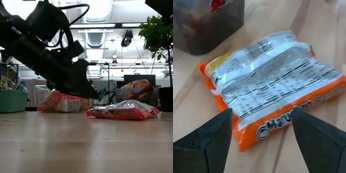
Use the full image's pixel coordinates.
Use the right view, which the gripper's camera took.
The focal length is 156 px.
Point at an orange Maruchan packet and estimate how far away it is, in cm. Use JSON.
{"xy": [276, 89], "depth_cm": 15.8}
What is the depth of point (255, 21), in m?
0.285
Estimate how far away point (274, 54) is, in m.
0.176
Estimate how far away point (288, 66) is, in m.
0.170
